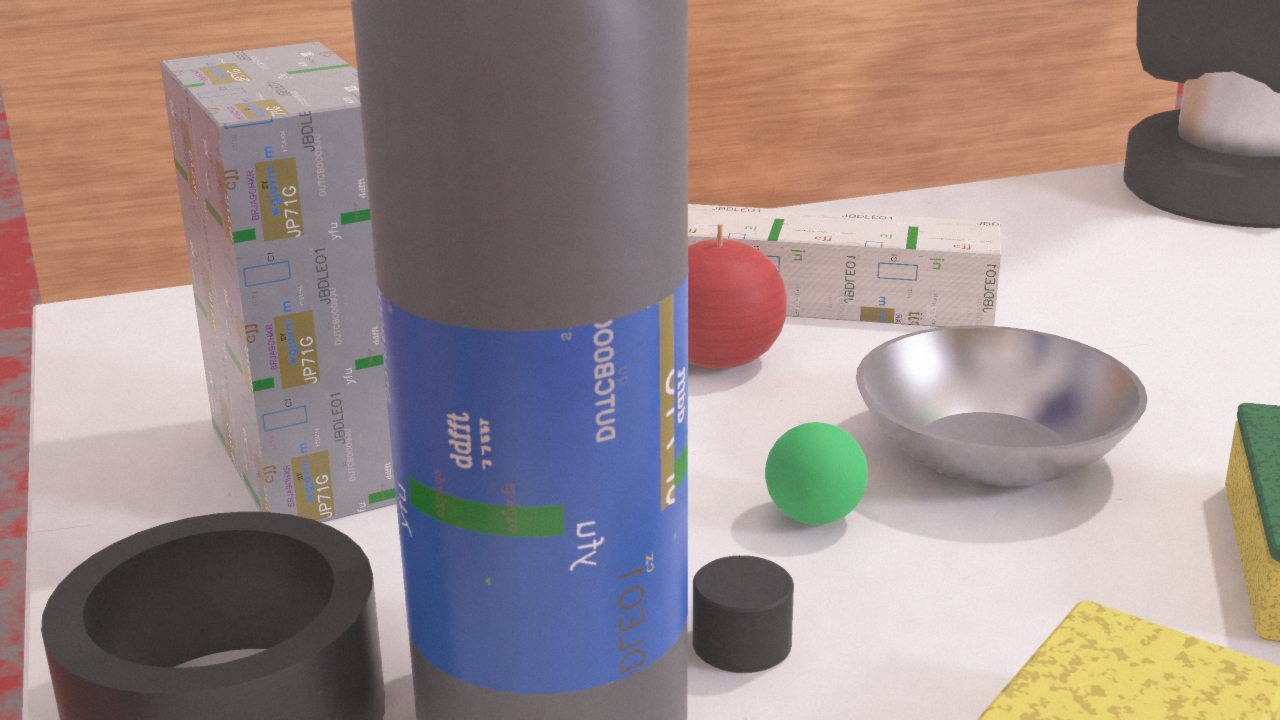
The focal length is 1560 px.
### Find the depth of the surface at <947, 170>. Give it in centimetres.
123 centimeters

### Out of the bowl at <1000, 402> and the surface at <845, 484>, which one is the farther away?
the bowl at <1000, 402>

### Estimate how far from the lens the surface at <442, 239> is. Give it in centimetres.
40 centimeters

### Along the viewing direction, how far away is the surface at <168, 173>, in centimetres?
103 centimeters

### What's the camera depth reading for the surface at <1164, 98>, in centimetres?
127 centimeters

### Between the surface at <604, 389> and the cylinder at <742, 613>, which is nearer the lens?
the surface at <604, 389>

